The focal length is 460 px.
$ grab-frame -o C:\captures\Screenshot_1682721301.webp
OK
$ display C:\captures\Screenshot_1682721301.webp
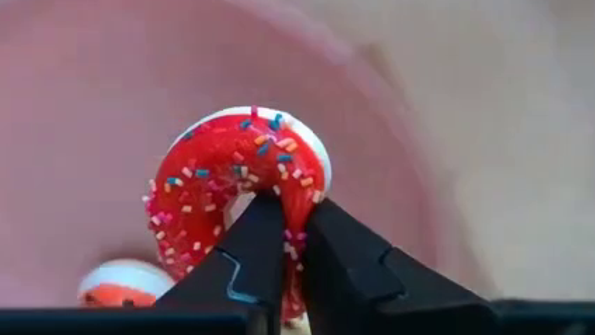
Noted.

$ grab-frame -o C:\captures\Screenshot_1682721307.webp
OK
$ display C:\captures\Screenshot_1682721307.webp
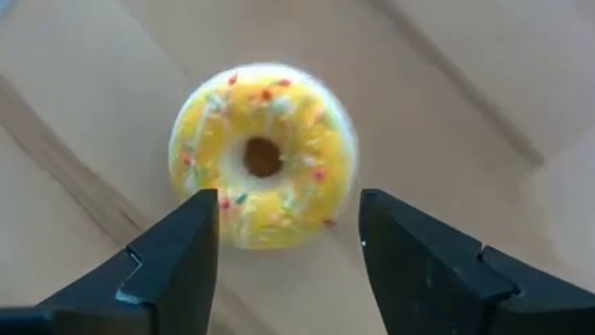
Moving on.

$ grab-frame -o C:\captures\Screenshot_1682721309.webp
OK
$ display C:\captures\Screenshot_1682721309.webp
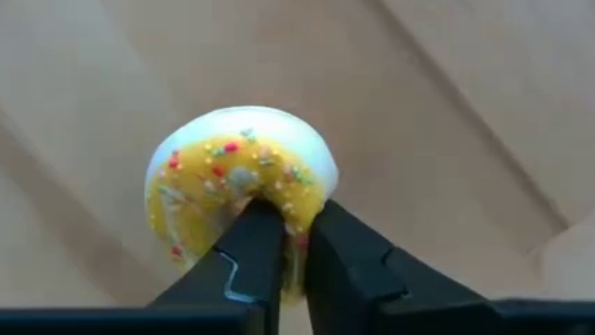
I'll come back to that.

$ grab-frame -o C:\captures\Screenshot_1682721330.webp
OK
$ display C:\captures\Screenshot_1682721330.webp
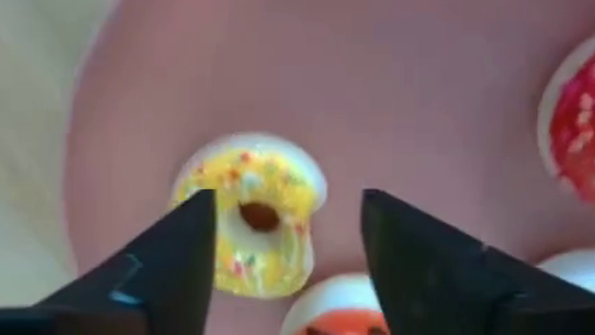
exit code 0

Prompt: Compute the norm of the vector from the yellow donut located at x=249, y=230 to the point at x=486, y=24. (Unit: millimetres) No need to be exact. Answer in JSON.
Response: {"result_mm": 89}

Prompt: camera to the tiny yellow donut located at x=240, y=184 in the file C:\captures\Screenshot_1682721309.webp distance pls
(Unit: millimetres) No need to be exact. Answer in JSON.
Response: {"result_mm": 97}

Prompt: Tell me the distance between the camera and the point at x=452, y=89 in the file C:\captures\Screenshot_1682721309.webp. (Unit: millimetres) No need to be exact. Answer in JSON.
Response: {"result_mm": 116}

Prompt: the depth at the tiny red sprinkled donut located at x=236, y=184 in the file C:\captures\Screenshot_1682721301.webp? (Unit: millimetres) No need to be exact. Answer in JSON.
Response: {"result_mm": 102}

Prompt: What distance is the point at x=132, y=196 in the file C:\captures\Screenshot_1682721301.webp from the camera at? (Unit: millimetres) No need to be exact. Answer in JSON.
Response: {"result_mm": 182}

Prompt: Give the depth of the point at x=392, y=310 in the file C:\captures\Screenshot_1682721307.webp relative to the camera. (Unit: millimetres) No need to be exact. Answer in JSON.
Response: {"result_mm": 93}

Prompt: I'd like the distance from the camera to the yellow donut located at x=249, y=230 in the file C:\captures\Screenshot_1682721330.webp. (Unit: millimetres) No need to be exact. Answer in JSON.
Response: {"result_mm": 143}

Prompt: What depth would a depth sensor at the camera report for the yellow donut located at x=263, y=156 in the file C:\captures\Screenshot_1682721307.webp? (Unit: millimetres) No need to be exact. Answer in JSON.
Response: {"result_mm": 125}

